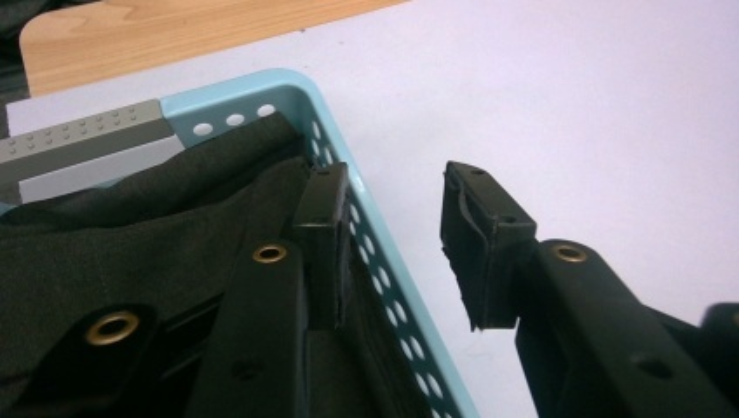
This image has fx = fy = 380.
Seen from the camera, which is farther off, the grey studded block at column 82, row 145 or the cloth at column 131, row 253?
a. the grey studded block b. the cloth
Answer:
b.
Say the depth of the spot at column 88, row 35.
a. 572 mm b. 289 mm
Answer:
b.
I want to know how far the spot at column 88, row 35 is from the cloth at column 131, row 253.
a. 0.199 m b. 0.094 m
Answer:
a.
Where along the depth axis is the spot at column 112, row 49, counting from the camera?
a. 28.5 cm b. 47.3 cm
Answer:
a.
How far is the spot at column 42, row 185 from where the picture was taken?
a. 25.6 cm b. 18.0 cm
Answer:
b.
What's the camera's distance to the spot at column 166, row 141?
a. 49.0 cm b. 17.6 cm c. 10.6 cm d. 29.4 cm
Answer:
b.
